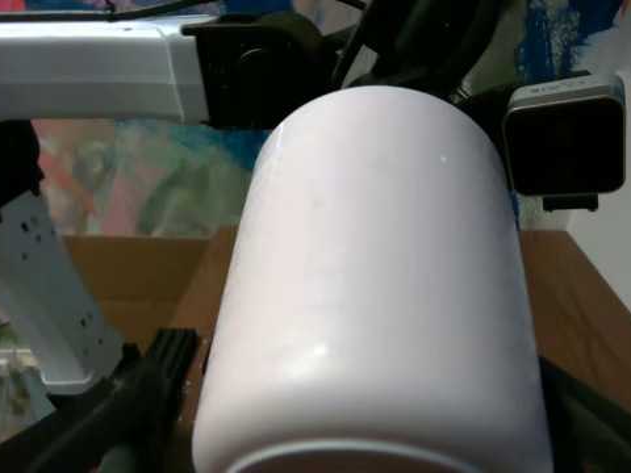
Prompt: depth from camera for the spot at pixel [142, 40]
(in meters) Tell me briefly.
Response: The spot at pixel [142, 40] sits 0.234 m from the camera.

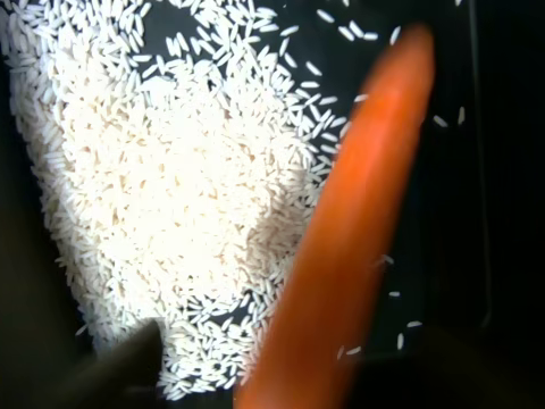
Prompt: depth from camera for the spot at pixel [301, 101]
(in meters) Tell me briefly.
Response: The spot at pixel [301, 101] sits 0.134 m from the camera.

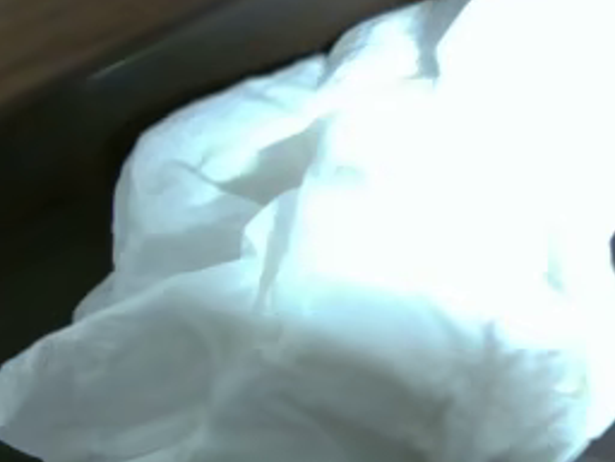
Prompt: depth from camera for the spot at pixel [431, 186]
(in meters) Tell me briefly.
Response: The spot at pixel [431, 186] sits 0.094 m from the camera.

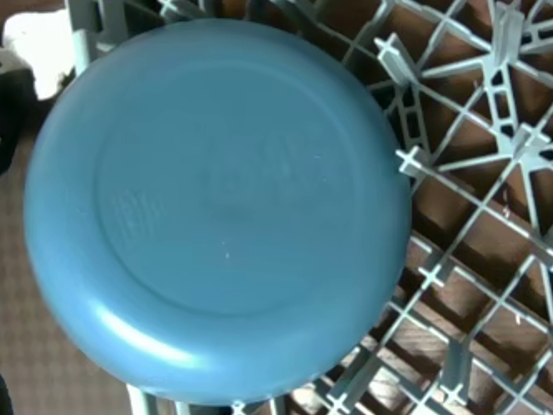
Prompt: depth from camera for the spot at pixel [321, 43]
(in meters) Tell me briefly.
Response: The spot at pixel [321, 43] sits 0.338 m from the camera.

